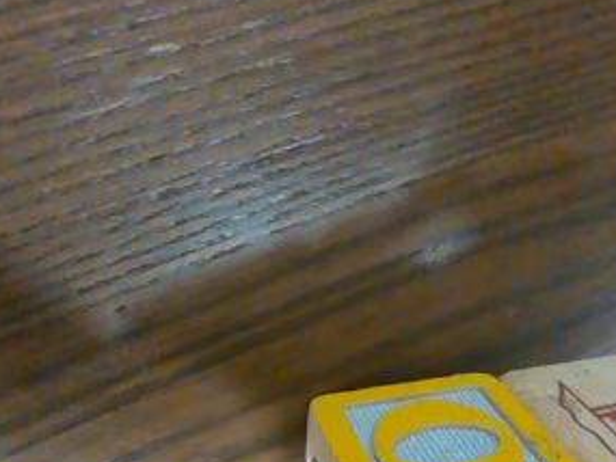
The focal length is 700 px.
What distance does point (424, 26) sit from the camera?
0.089 meters

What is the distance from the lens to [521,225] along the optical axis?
111 millimetres

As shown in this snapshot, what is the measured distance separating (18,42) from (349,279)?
0.051m

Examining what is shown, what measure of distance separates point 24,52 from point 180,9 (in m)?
0.016

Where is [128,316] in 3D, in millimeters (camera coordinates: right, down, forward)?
(-21, 10, 83)

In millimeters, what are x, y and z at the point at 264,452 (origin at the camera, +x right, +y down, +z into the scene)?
(-6, 33, 101)

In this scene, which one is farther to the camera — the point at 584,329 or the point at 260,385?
the point at 584,329

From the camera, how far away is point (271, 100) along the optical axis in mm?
82

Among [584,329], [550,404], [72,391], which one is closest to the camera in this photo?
[72,391]

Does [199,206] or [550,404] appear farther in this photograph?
[550,404]

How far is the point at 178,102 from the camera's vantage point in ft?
0.253

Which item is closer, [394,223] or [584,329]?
[394,223]

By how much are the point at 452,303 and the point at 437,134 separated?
28mm

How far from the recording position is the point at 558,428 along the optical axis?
0.098 metres

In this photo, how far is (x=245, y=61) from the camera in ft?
0.259

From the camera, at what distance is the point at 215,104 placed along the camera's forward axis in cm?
7.9

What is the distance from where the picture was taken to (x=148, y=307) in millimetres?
83

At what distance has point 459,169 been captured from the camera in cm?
10.1

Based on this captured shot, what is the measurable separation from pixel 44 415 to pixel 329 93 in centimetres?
5.1

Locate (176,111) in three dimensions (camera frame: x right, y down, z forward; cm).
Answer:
(-1.4, -1.3, 7.7)

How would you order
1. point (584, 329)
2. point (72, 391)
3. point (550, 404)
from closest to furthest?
point (72, 391) < point (550, 404) < point (584, 329)

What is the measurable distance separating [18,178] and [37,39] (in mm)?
14
